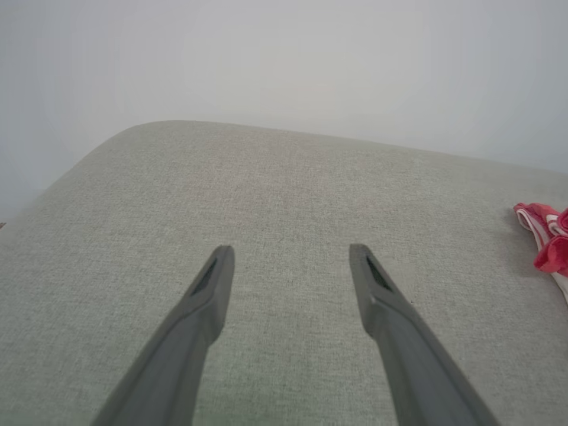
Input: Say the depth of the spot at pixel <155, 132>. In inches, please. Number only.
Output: 15.8
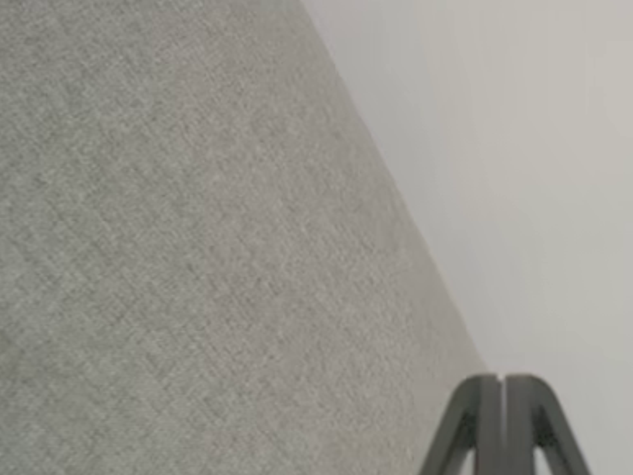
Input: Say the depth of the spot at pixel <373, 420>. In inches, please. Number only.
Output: 12.0
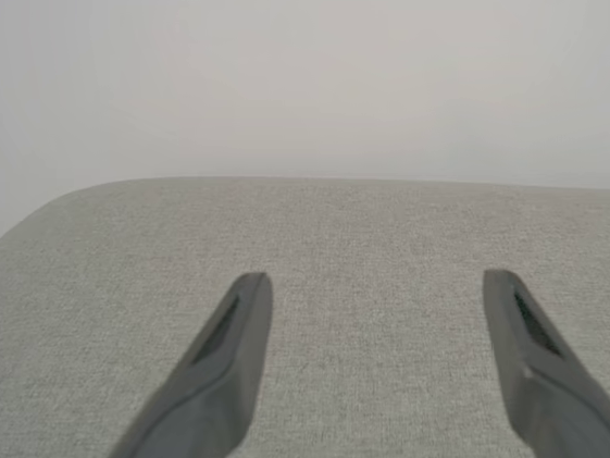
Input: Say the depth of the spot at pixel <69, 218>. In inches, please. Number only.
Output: 17.9
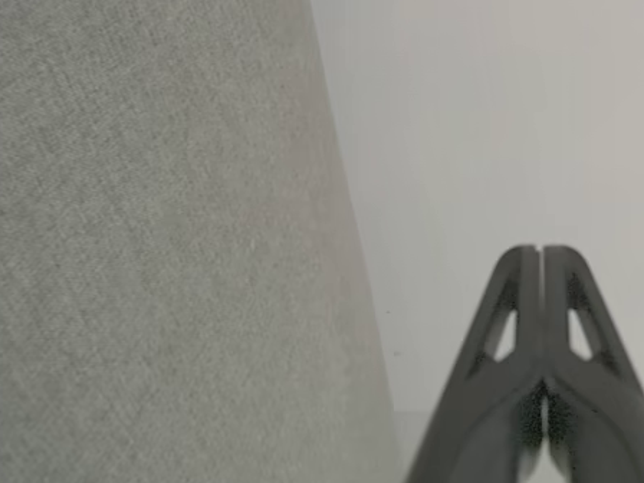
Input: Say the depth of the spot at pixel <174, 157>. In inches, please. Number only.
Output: 10.0
